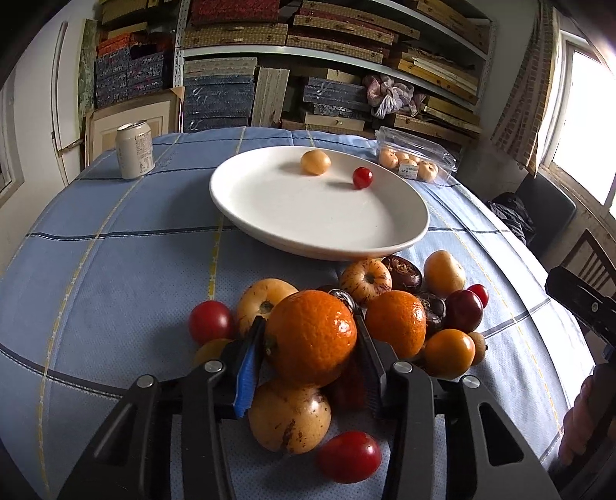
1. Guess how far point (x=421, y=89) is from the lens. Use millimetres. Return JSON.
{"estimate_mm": 1060}
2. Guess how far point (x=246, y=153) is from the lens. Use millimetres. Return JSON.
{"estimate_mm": 297}
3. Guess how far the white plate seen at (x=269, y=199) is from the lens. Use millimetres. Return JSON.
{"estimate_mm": 268}
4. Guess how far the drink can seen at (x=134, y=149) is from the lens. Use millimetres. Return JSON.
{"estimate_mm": 257}
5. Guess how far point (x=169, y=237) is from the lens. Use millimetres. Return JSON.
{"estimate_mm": 208}
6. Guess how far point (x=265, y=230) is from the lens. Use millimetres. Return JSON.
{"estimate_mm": 175}
